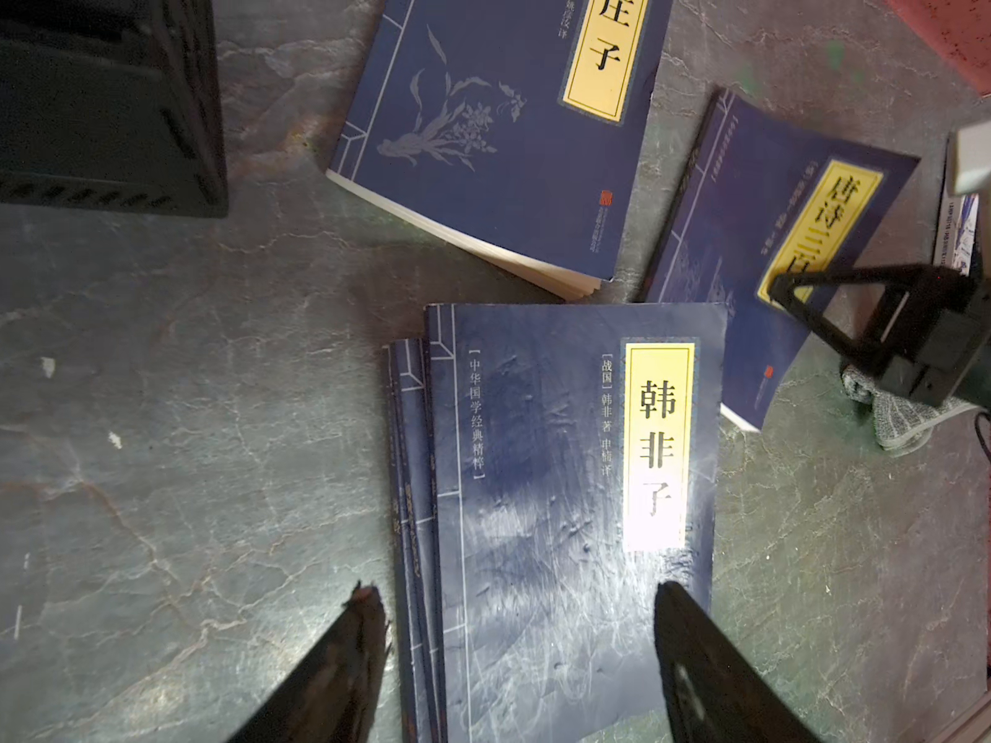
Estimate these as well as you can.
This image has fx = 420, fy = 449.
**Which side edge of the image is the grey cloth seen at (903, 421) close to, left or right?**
Right

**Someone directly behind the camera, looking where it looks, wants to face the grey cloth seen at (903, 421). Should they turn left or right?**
Right

